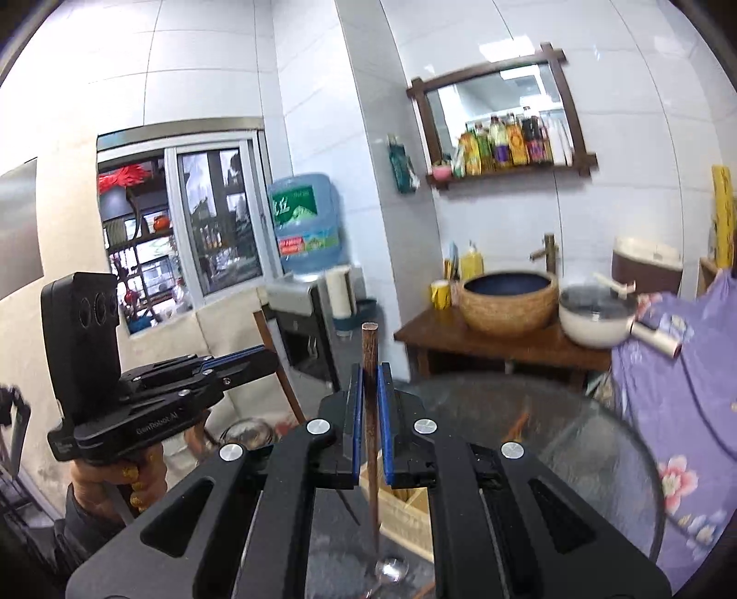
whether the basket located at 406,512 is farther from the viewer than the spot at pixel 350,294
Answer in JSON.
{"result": false}
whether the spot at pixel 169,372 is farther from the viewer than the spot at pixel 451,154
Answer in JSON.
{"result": false}
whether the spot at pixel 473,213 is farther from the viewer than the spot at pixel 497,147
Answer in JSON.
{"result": true}
